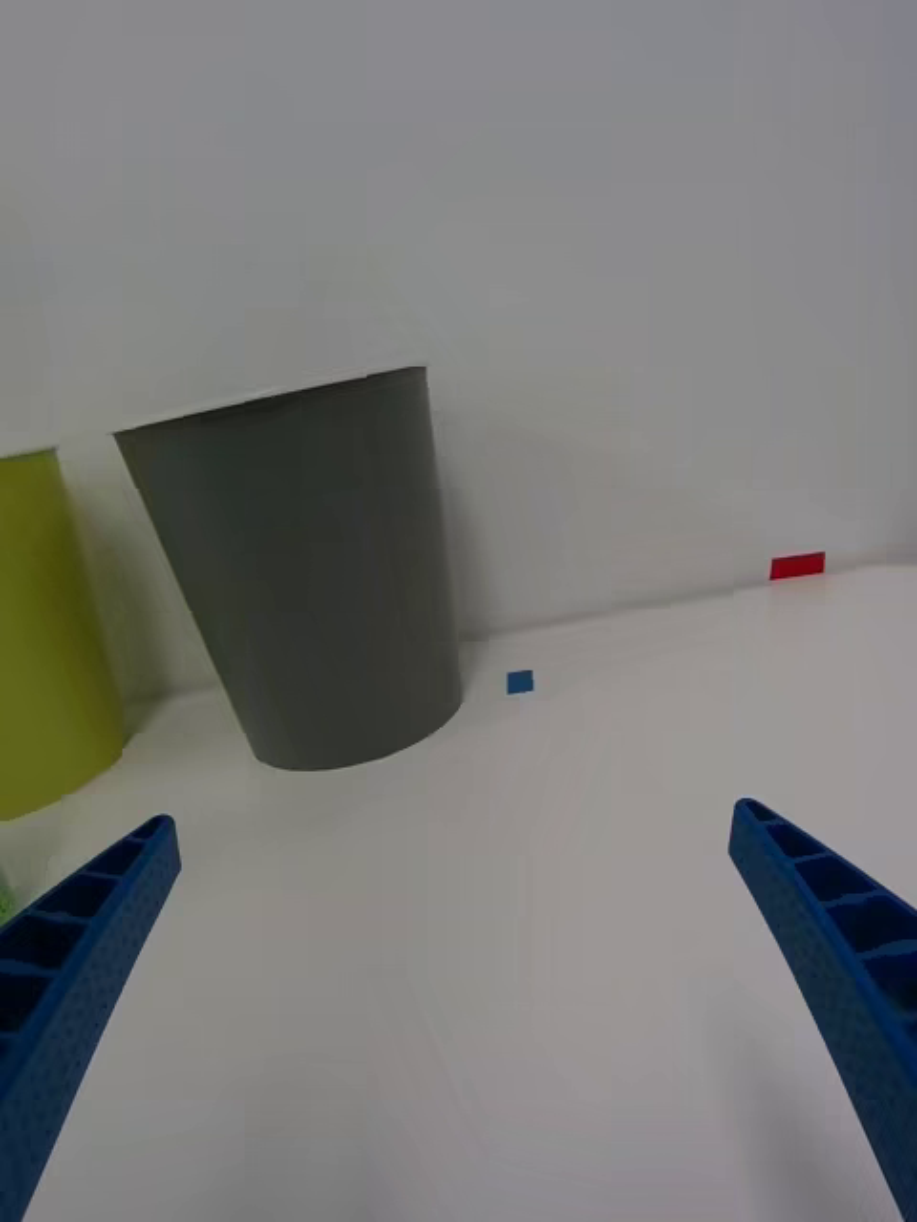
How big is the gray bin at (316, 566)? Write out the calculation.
True span ≈ 22.4 cm
Opposite edges: (269, 399), (352, 762)
Apparent span = √((352 − 269)² + (762 − 399)²) = 372 px
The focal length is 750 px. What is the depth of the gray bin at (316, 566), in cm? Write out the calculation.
Distance from the camera = focal length × true span / apparent span = 750 × 22.4 / 372 = 45.2 cm
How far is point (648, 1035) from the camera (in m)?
0.251
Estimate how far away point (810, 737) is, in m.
0.399
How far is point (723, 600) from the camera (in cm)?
61.4
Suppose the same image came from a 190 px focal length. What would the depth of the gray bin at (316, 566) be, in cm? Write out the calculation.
Distance from the camera = focal length × true span / apparent span = 190 × 22.4 / 372 = 11.4 cm
